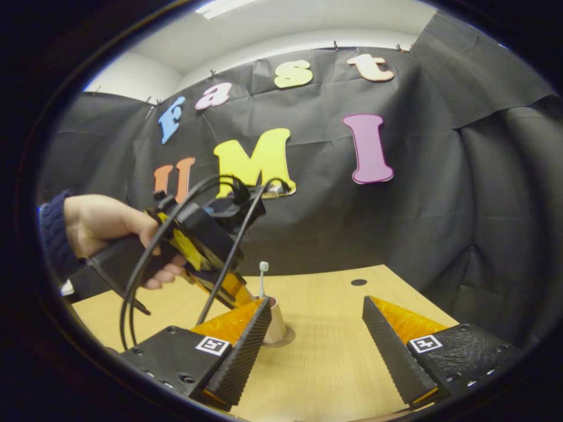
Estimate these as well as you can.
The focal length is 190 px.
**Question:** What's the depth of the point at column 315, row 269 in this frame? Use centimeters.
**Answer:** 65.7

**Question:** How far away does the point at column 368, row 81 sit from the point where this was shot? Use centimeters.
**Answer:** 57.7

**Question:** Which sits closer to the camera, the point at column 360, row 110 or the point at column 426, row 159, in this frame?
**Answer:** point at column 426, row 159

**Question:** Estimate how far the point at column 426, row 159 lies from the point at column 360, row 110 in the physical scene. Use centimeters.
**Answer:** 32.8

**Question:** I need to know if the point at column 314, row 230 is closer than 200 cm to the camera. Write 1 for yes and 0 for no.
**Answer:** 1

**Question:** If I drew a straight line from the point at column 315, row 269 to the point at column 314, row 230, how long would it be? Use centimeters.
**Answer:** 17.0

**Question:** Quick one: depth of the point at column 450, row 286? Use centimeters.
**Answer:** 45.7

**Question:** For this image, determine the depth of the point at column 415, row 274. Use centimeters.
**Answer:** 52.9

